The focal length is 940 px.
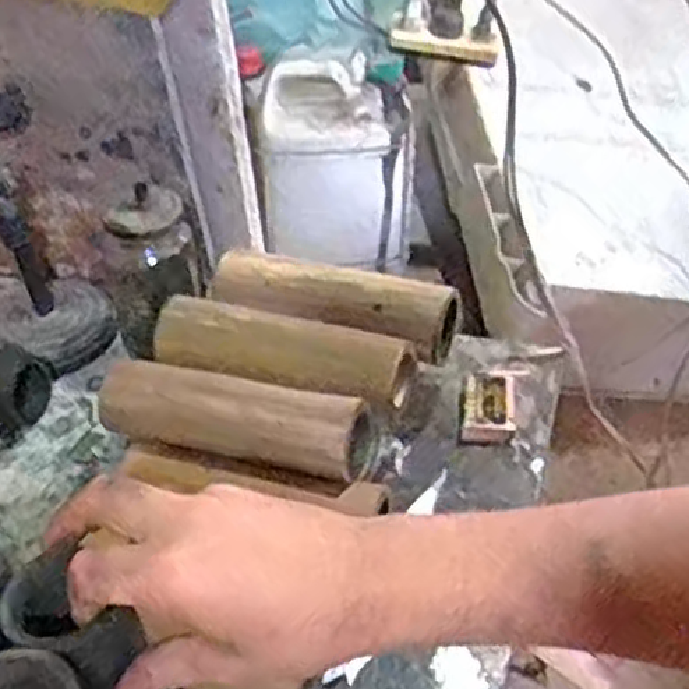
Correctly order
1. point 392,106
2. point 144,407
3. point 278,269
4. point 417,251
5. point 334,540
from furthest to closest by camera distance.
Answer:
point 417,251 > point 392,106 > point 278,269 > point 144,407 > point 334,540

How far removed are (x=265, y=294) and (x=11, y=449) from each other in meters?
0.228

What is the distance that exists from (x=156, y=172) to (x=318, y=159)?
12.02 inches

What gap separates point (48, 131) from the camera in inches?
28.80

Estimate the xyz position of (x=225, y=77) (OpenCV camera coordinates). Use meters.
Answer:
(-0.086, -0.191, 0.681)

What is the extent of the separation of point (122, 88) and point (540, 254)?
482 millimetres

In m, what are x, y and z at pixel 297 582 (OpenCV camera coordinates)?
(-0.018, 0.091, 0.354)

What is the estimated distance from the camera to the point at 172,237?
2.268ft

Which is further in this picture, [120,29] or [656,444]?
[656,444]

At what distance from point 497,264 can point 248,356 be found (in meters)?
0.390

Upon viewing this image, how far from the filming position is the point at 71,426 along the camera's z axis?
707 mm

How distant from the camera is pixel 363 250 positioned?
1069mm

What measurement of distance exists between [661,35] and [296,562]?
1052 mm

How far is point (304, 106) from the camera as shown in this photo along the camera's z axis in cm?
102.0

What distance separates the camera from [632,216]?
1020 millimetres

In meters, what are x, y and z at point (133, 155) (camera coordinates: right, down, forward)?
(-0.163, -0.145, 0.723)

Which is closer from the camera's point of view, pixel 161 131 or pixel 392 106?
pixel 161 131

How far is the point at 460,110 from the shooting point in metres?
1.200

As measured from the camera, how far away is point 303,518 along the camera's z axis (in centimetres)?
37.6

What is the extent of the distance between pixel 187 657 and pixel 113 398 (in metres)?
0.267

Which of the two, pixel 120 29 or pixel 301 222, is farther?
pixel 301 222

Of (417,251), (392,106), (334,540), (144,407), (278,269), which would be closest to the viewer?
(334,540)

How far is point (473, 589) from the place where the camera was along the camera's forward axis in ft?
1.166
